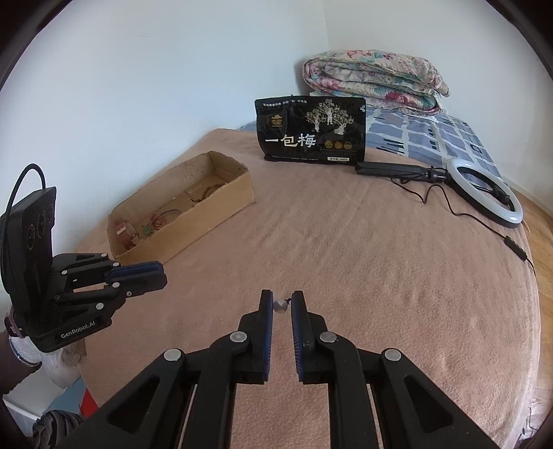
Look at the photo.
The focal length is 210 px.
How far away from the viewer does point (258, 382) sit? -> Around 6.6 cm
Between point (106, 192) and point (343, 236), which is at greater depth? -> Point (106, 192)
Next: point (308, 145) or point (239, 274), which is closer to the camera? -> Point (239, 274)
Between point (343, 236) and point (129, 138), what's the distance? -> Around 59.4 cm
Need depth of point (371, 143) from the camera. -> Around 53.3 cm
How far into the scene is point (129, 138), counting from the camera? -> Around 43.4 cm
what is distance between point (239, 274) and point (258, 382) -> Around 21.4 cm
